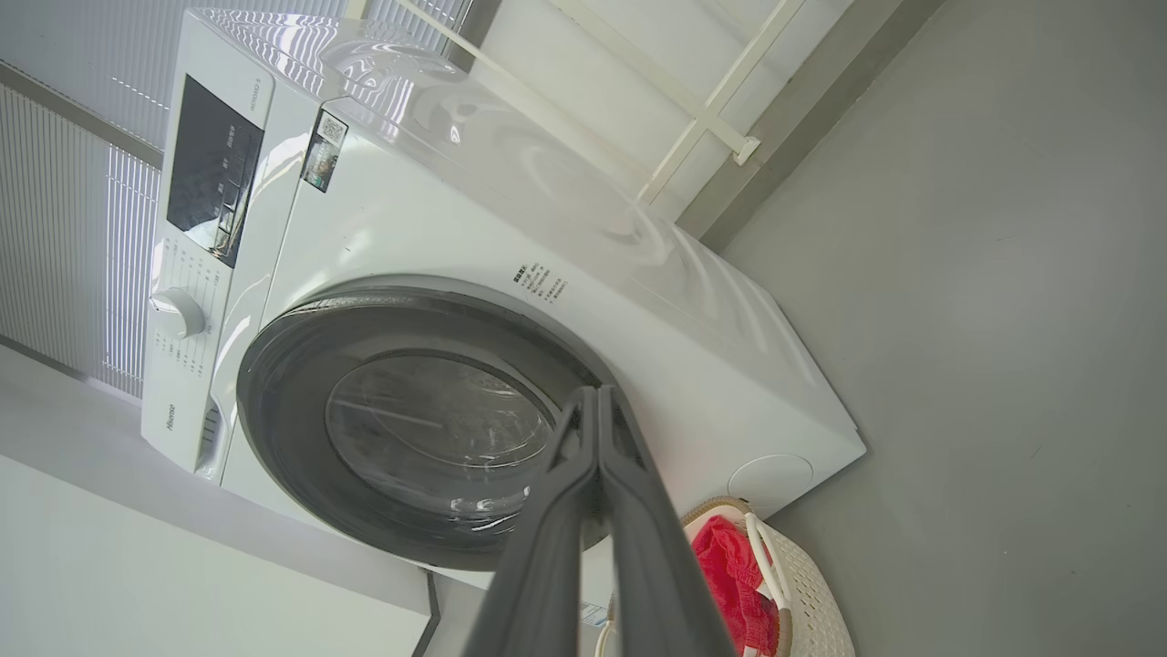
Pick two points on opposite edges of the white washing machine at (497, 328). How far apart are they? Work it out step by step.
Actual size ≈ 80.3 cm
Endpoints: (160, 203), (851, 461)
Apparent size = √((851 - 160)² + (461 - 203)²) = 738 px
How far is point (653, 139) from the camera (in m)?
1.189
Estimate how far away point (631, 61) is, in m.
1.036
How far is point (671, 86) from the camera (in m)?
1.077
